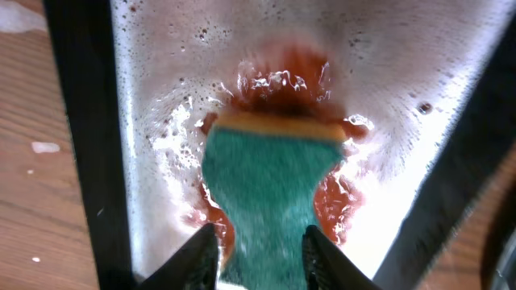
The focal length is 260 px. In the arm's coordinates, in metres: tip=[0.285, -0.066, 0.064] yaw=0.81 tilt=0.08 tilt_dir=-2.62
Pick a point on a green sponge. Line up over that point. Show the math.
Green sponge: pixel (271, 155)
Where the gripper would land: (264, 181)
Error right in the picture: about 0.003 m
Error up in the picture: about 0.014 m
Picture right, in the arm's axes = (cos(yaw), sin(yaw)) = (cos(0.81), sin(0.81)) = (0.689, 0.724)
Picture up, in the arm's axes = (-sin(yaw), cos(yaw)) = (-0.724, 0.689)
Move = error right * picture right + error up * picture up = 0.003 * (0.689, 0.724) + 0.014 * (-0.724, 0.689) = (-0.008, 0.012) m
New position = tip + move = (0.285, -0.066) + (-0.008, 0.012) = (0.277, -0.054) m
Length of the move = sqrt((-0.008)^2 + 0.012^2) = 0.014 m
Lined up to begin with (within 0.02 m)? 0.014 < 0.02, so yes
